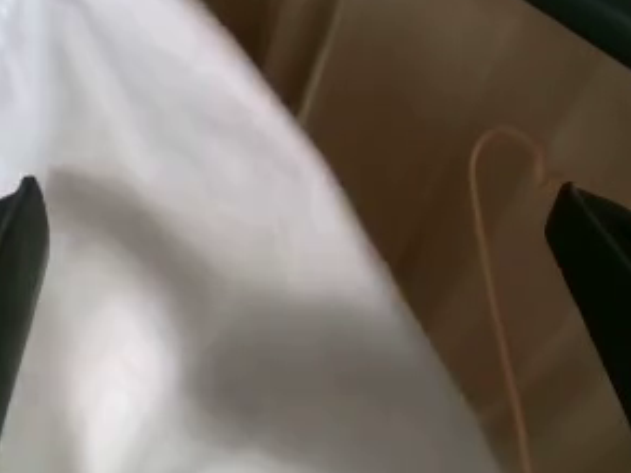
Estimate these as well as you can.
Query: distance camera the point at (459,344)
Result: Somewhere near 0.66m.
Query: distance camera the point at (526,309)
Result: Somewhere near 0.59m.
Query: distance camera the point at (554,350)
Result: Somewhere near 0.59m.
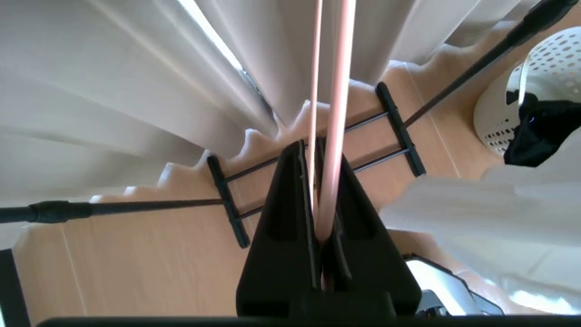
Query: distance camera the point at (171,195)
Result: Somewhere near 1.24m.
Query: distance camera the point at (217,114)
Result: Somewhere near 0.91m.
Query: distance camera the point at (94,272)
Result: Somewhere near 1.26m.
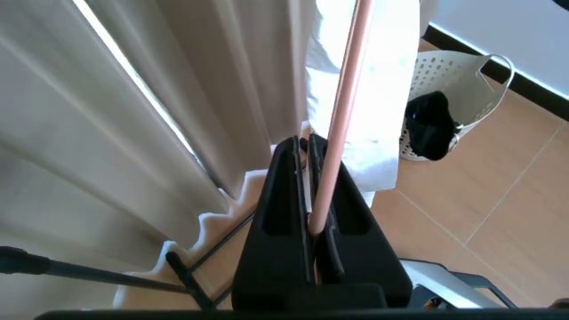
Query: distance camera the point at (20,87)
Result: Somewhere near 0.45m.
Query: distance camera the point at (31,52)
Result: Somewhere near 0.44m.
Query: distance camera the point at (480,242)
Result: Somewhere near 1.10m.
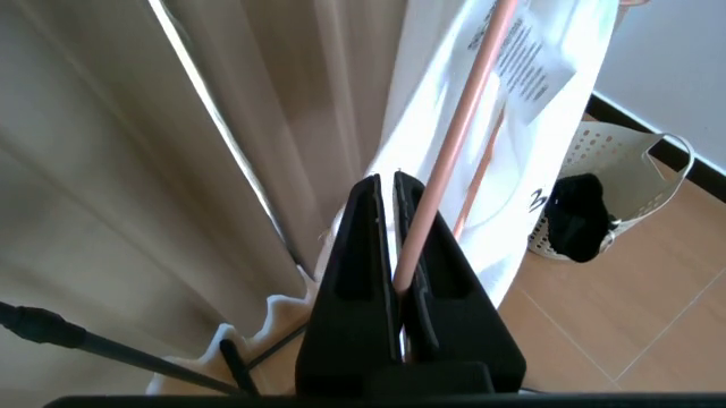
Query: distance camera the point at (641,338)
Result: Somewhere near 1.09m.
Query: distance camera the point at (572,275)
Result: Somewhere near 1.20m.
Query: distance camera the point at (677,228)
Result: Somewhere near 1.26m.
